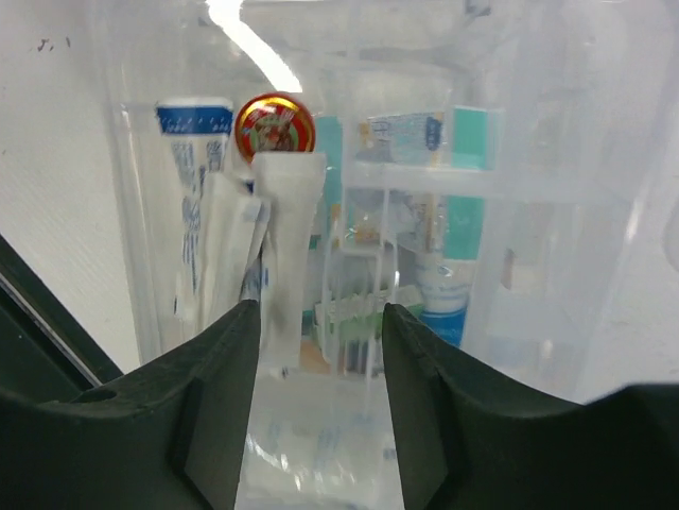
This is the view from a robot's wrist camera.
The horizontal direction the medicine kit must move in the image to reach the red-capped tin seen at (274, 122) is left.
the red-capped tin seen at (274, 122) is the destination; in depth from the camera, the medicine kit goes closer
